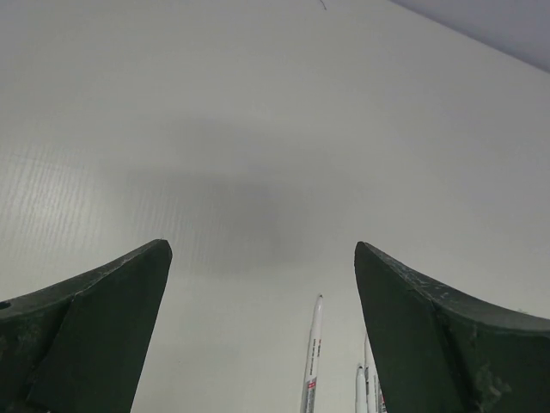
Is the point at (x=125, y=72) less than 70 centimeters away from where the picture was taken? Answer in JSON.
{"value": true}

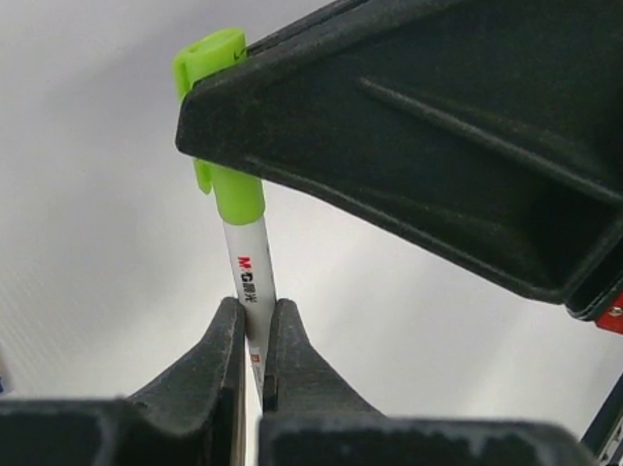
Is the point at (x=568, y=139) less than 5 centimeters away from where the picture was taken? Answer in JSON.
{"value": false}

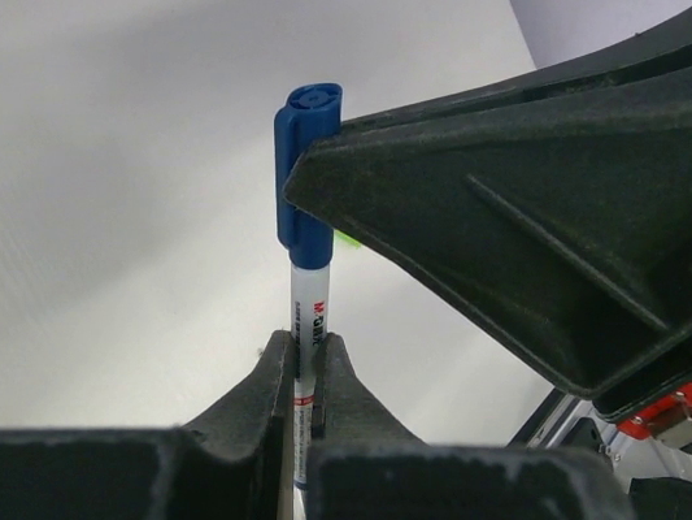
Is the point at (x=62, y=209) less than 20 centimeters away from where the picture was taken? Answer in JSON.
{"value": false}

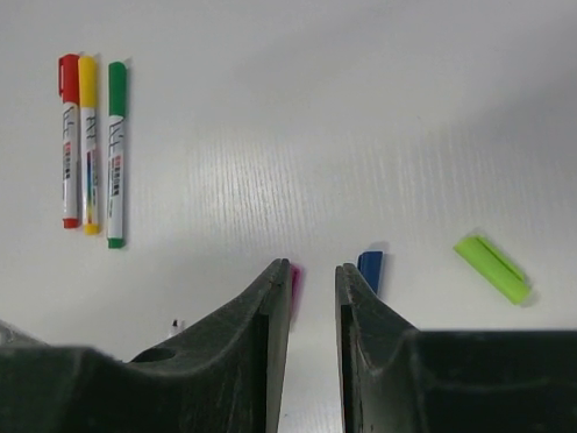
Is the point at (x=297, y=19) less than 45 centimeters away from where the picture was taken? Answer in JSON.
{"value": true}

